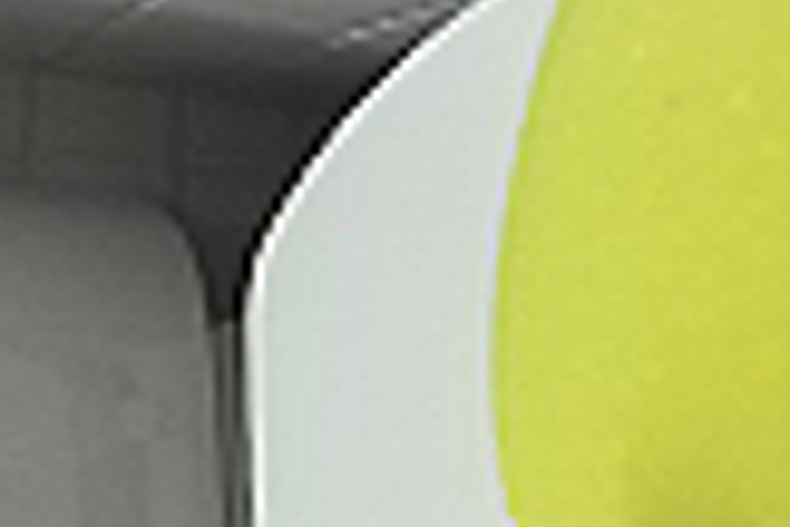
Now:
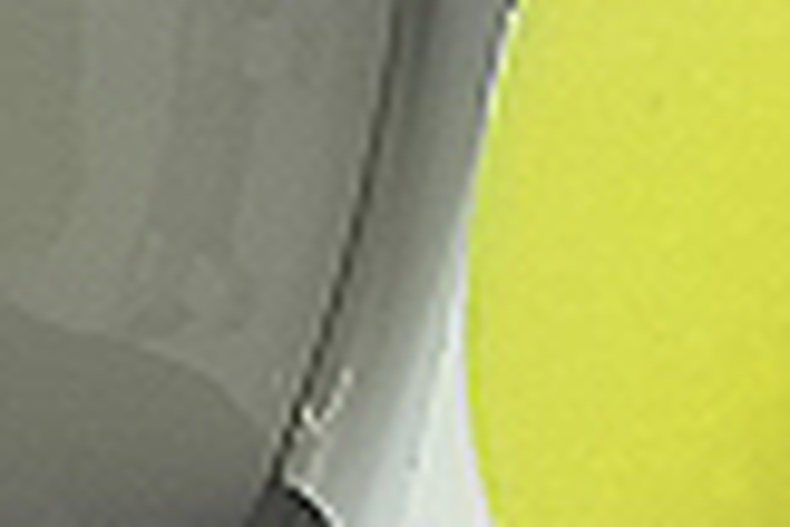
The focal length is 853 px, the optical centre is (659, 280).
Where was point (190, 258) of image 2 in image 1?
out of view
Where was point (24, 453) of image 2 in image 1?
out of view
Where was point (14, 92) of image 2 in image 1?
out of view
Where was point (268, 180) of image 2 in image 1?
[166, 513]
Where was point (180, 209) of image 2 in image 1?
out of view
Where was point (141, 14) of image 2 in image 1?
[41, 431]
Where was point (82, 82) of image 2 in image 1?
[9, 494]
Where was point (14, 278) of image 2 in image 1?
out of view
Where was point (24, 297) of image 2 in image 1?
out of view
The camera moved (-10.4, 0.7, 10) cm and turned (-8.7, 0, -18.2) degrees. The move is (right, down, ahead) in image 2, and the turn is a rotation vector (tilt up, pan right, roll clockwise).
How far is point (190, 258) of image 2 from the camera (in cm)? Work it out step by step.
Same point in image 1: out of view, so can't triangulate
Estimated depth ≈ 29.6 cm
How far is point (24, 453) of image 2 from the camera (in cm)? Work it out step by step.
Same point in image 1: out of view, so can't triangulate
Estimated depth ≈ 29.0 cm
